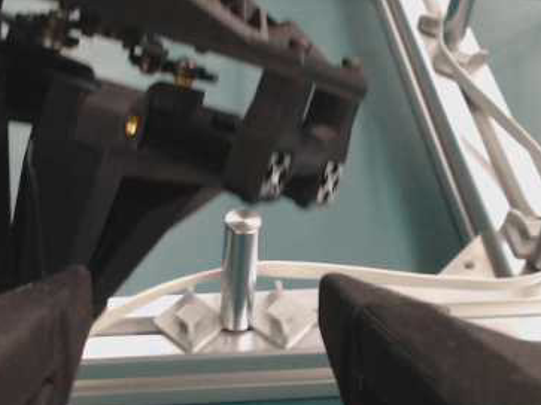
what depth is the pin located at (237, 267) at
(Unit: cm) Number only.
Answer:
31.4
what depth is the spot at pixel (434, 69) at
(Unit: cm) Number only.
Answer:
46.2
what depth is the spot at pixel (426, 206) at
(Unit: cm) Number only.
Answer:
43.3
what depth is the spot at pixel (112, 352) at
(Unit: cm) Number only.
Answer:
32.6
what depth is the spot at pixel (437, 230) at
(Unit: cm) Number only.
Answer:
42.2
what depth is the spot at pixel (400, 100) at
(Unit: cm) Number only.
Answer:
48.8
